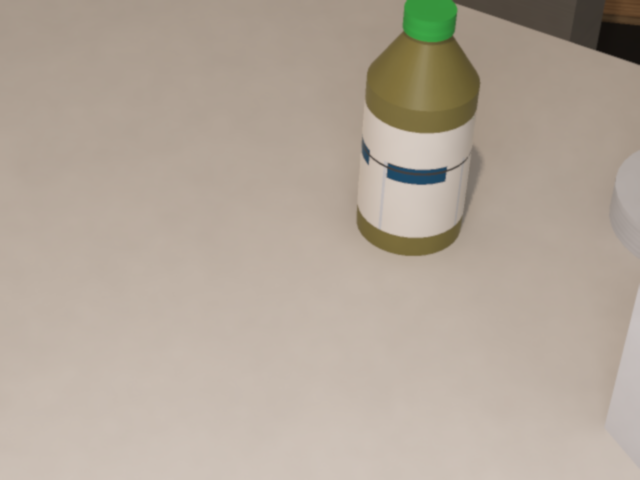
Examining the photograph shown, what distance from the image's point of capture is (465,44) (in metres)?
1.08

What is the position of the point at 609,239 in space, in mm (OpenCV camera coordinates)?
(182, 0, 913)

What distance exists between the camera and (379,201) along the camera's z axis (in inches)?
34.48

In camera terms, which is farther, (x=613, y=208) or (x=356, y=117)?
(x=356, y=117)

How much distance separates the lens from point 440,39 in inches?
32.08

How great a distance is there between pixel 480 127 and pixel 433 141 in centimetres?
16.9

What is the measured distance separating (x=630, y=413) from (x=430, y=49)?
22.9cm

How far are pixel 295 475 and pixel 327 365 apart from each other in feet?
0.27

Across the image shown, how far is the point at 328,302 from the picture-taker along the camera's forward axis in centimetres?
85.9

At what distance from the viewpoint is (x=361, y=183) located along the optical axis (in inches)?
34.96

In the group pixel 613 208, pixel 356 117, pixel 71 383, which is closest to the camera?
pixel 71 383

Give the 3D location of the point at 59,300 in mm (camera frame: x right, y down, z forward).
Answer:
(-152, 35, 850)

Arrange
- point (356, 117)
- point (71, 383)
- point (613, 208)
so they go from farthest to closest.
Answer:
point (356, 117) → point (613, 208) → point (71, 383)

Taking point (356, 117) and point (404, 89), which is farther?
point (356, 117)

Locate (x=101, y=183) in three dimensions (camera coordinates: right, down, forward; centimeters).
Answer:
(-14.0, -3.6, 93.6)

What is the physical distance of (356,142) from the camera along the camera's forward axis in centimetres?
98.1

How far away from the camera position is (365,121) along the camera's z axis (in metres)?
0.86

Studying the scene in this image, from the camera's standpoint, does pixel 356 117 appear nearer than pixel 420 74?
No

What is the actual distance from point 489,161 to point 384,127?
0.494 feet

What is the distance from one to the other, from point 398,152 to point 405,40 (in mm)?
66

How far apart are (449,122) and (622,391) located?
0.599ft

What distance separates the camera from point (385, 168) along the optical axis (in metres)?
0.86

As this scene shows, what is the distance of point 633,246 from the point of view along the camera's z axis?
0.90m
